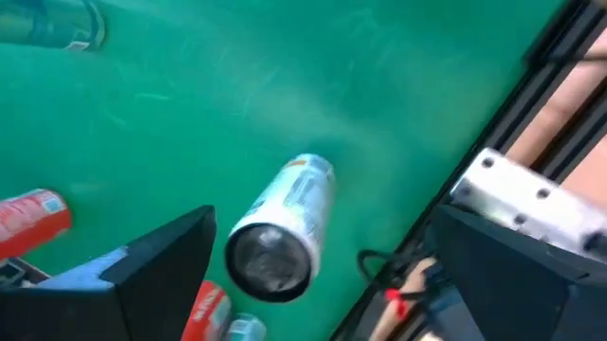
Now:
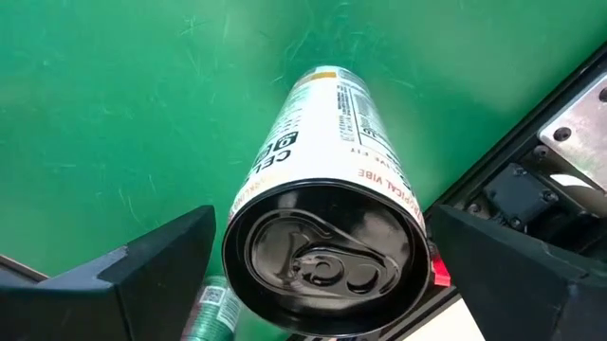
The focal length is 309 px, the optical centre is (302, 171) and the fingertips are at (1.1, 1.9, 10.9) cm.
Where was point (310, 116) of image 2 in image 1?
[274, 192]
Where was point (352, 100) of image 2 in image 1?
[303, 183]
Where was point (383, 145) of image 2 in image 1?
[304, 208]
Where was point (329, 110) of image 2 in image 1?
[285, 189]
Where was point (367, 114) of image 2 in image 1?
[309, 190]
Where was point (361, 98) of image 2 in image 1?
[313, 180]
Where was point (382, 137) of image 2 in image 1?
[310, 204]
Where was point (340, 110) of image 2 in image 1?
[291, 189]
